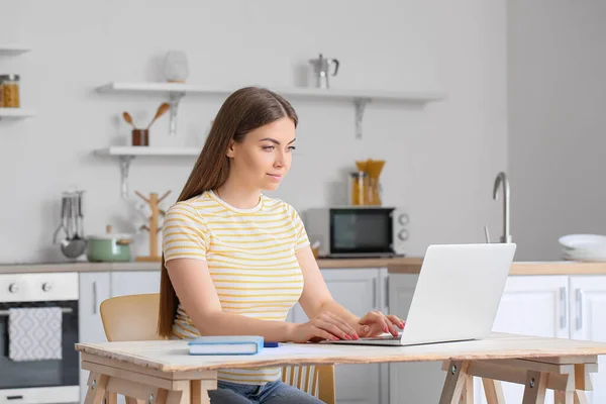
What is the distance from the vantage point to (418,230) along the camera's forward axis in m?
5.48

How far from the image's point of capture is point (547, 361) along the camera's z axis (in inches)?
78.9

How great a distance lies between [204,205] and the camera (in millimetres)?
2223

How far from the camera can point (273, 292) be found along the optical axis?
7.20ft

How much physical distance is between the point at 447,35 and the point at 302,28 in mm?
856

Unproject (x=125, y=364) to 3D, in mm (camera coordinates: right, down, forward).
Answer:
(-319, 292, 1829)

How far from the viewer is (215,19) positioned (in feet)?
16.8

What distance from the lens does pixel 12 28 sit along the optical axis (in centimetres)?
477

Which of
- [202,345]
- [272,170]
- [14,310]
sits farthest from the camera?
[14,310]

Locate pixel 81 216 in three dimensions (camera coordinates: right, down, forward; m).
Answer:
(-1.04, 0.07, 4.76)

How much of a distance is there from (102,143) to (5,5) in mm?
784

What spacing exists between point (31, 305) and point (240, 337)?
2.64 meters

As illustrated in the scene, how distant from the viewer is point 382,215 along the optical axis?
5027 millimetres

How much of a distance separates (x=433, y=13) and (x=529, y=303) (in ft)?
8.02

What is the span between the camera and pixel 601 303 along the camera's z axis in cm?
367

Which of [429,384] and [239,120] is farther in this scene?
[429,384]

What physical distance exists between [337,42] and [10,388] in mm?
2425

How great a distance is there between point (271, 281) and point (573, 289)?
1.77 meters

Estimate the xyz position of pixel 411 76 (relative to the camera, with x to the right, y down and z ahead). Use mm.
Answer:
(589, -682, 5508)

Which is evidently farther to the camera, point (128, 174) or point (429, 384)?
point (128, 174)

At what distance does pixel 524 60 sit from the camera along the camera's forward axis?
18.2 feet

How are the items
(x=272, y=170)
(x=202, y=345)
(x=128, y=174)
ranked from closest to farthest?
(x=202, y=345) < (x=272, y=170) < (x=128, y=174)
